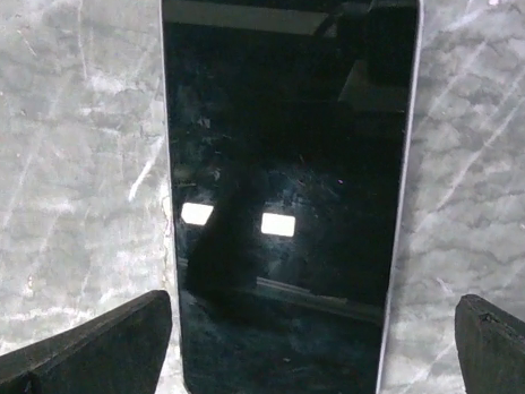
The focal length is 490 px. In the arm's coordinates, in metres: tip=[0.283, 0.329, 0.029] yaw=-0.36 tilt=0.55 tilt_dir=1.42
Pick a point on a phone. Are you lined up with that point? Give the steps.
Phone: at (291, 45)
Where the gripper would land: (317, 289)
Gap right in the picture ≈ -0.006 m
Gap up in the picture ≈ 0.073 m
Picture right, in the arm's axes = (cos(yaw), sin(yaw)) = (cos(-0.36), sin(-0.36)) = (0.936, -0.352)
Picture up, in the arm's axes = (-sin(yaw), cos(yaw)) = (0.352, 0.936)
Move = gap right × picture right + gap up × picture up = -0.006 × (0.936, -0.352) + 0.073 × (0.352, 0.936) = (0.020, 0.070) m
Goal = tip + move = (0.283, 0.329) + (0.020, 0.070) = (0.303, 0.399) m
Distance to move = √(0.020² + 0.070²) = 0.073 m
Lined up (within 0.02 m)? 0.073 ≥ 0.02, so no
